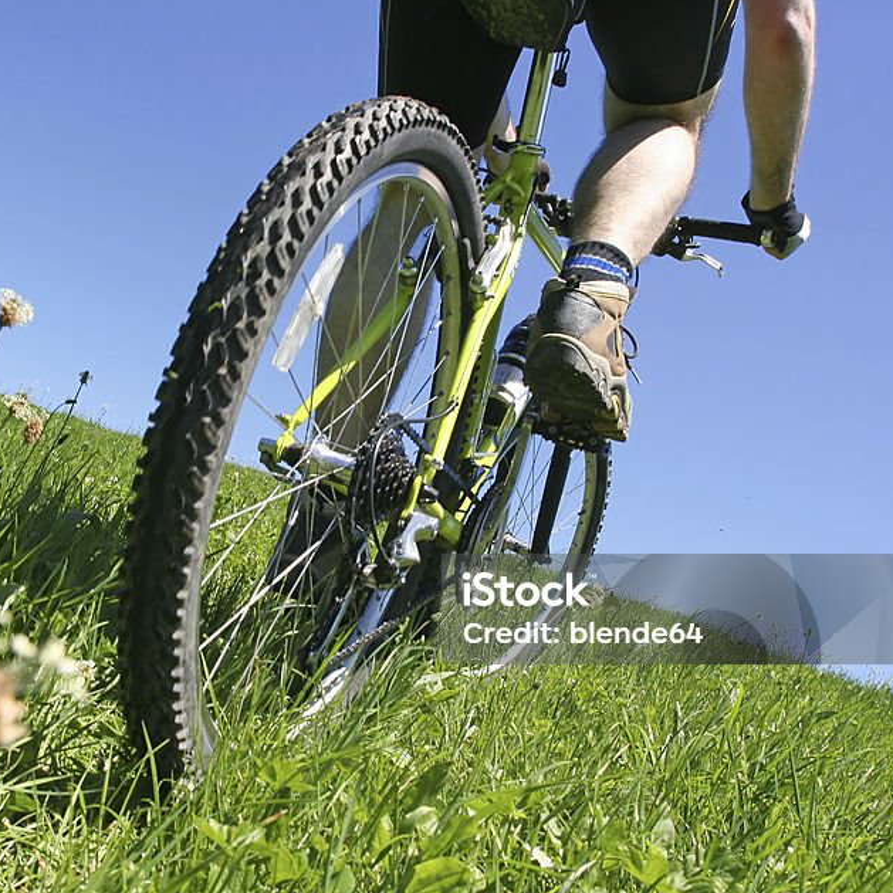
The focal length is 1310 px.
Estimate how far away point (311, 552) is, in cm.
140.8
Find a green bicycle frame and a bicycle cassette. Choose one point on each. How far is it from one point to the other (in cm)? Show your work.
Green bicycle frame: at (473, 297), depth: about 154.0 cm
Bicycle cassette: at (379, 474), depth: about 142.4 cm
Offset across the image: about 23.8 cm
Depth offset = 154.0 - 142.4 = 11.6 cm
Total distance = sqrt(offset across the image^2 + depth offset^2) = sqrt(23.8^2 + 11.6^2) = 26.5 cm
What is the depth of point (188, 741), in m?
1.080
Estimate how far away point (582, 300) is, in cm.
139.3
